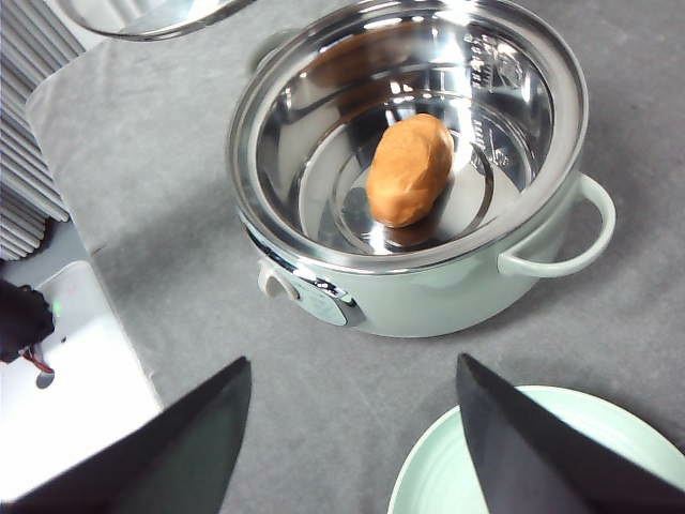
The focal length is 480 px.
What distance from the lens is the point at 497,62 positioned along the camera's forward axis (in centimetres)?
35.6

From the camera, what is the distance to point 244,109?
0.36 m

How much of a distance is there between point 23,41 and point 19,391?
107.3cm

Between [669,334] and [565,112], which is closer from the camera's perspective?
[565,112]

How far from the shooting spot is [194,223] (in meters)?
0.50

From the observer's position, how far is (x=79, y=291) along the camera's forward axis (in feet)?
1.62

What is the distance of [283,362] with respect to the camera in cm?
40.8

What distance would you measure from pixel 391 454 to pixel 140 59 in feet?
1.92

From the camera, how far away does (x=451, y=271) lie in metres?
0.28

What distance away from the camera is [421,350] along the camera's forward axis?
385 millimetres

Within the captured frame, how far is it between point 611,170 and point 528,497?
40.1 centimetres

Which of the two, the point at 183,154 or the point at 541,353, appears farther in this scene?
the point at 183,154

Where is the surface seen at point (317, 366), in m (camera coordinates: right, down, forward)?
(-0.029, 0.092, 0.400)

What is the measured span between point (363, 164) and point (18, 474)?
0.41 meters

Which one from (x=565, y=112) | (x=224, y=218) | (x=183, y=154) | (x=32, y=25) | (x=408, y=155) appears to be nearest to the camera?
(x=565, y=112)

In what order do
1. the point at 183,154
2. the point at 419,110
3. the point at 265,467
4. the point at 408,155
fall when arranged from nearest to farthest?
the point at 408,155
the point at 265,467
the point at 419,110
the point at 183,154

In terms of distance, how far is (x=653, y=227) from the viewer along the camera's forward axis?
1.269 feet

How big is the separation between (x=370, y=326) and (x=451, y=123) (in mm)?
192

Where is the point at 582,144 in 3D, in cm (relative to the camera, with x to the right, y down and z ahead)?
(13.3, -6.4, 28.1)

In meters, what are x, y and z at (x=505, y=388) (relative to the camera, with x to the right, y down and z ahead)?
(0.034, 0.029, 0.107)

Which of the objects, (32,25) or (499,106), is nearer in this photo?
(499,106)

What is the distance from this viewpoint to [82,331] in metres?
0.47

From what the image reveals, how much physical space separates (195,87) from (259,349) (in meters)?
0.35
